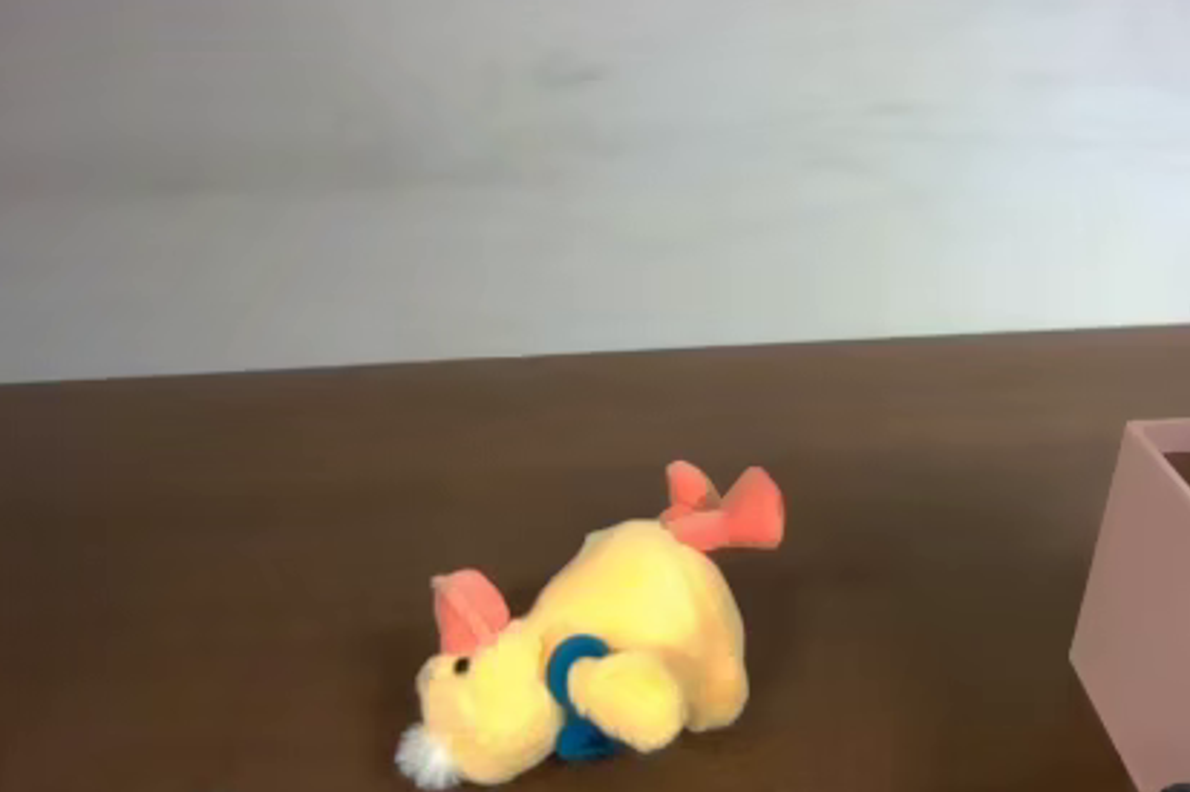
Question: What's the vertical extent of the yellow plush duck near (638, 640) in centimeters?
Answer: 6.5 centimeters

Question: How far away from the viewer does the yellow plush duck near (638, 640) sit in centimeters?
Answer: 30.5 centimeters

